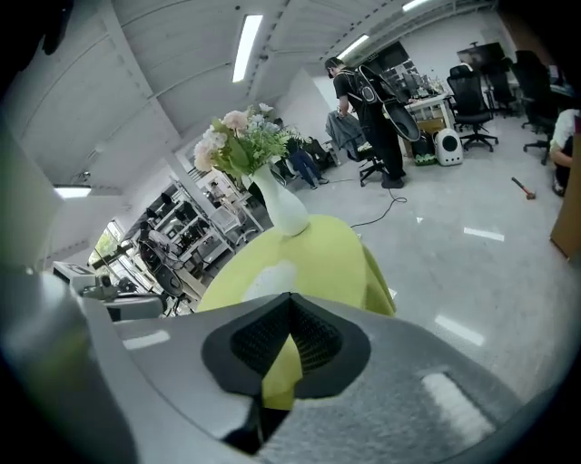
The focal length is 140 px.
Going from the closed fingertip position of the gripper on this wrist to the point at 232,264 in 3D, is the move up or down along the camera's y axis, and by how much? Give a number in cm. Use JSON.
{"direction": "down", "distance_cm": 7.8}

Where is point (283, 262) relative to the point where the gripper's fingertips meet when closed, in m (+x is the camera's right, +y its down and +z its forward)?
(-0.010, 0.025, 0.205)

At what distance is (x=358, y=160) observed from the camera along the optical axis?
164.8 cm

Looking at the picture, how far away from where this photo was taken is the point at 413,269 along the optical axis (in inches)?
25.48

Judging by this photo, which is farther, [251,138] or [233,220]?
[233,220]

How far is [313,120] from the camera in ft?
10.137

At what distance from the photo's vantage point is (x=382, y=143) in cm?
116.3

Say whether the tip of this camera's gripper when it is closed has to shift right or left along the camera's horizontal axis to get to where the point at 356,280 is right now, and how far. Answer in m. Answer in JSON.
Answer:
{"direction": "right", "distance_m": 0.099}

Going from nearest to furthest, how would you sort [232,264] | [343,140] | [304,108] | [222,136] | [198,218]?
[222,136] < [232,264] < [343,140] < [198,218] < [304,108]

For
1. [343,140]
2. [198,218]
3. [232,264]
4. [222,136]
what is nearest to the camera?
[222,136]

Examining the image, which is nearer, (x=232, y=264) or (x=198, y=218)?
(x=232, y=264)

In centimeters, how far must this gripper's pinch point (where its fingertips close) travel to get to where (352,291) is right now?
11.2

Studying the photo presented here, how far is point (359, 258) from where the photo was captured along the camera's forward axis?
0.673 feet

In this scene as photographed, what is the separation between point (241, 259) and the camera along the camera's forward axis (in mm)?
463

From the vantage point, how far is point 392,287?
2.168 feet

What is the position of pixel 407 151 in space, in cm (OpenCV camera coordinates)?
(173.1, -114.4, 152.9)

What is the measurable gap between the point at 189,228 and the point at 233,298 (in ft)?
9.051

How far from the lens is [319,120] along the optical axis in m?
3.003

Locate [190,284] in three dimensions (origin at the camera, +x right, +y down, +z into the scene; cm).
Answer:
(-148.7, 82.7, 169.0)

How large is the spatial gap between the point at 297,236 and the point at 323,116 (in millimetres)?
3835

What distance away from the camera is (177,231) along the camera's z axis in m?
2.304

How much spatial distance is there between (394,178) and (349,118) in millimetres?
1064

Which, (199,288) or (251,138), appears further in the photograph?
(199,288)

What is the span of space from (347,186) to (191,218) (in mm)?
2931

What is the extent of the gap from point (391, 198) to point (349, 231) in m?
1.394

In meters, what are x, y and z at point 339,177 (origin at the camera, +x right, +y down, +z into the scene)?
(0.988, -1.053, 2.644)

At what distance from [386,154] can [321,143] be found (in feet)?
8.691
